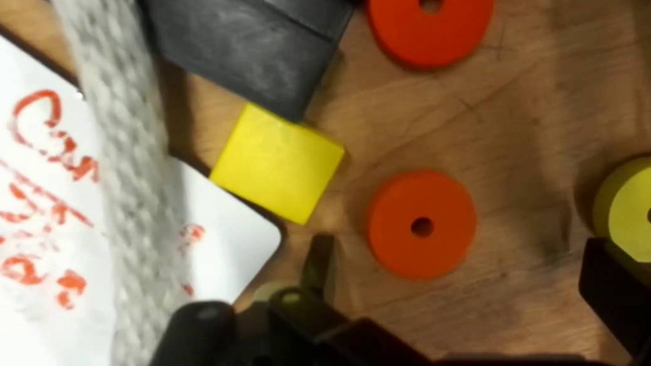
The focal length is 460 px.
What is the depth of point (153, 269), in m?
0.130
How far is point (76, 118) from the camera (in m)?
0.131
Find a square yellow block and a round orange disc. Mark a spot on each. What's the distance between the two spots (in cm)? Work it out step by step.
Square yellow block: at (276, 165), depth ≈ 13.7 cm
Round orange disc: at (421, 250), depth ≈ 15.0 cm
Offset across the image ≈ 5.2 cm
Depth offset = 15.0 − 13.7 = 1.3 cm
Distance = √(offset across the image² + depth offset²) = √(5.2² + 1.3²) = 5.4 cm
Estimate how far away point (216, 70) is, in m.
0.126
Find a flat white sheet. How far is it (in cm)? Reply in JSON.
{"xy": [36, 346], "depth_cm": 14.9}
